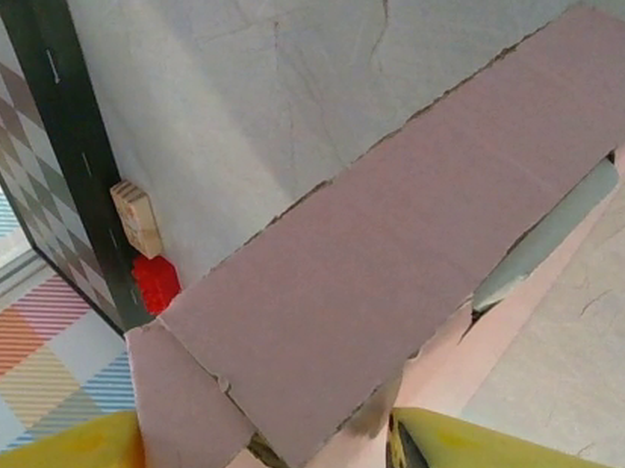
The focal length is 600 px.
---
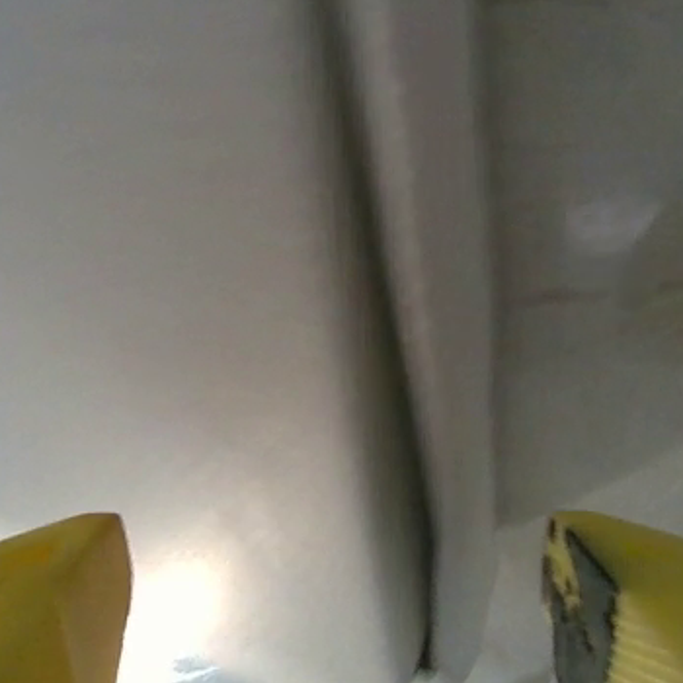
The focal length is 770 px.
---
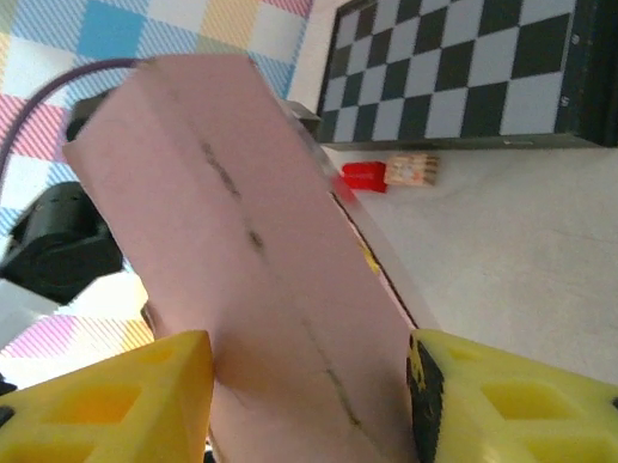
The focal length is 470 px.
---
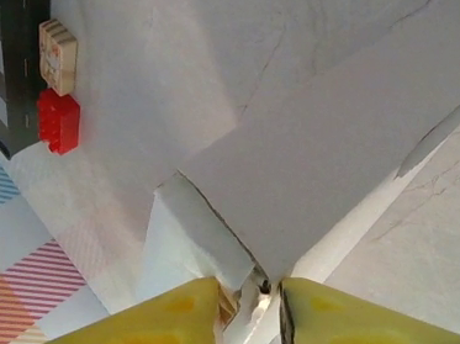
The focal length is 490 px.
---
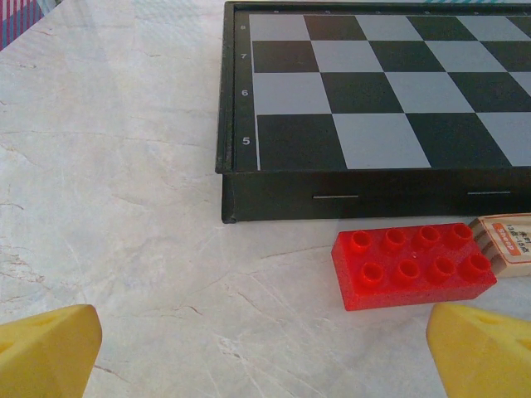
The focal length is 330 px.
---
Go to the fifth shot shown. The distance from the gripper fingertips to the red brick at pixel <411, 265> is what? 0.079 m.
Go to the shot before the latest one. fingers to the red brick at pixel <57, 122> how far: 0.367 m.
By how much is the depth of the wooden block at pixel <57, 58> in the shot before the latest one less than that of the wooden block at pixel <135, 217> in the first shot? 0.061 m.
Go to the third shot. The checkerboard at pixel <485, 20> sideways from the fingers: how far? Right: 0.140 m.
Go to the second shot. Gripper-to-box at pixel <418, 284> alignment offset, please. Right: 0.012 m and up: 0.022 m.
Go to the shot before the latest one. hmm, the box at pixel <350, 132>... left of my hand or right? Right.
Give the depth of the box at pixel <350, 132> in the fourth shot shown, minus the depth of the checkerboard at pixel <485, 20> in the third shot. -0.250 m.
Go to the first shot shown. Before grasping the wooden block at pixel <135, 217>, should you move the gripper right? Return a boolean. False
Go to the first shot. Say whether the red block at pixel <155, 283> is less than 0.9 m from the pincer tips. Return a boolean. True
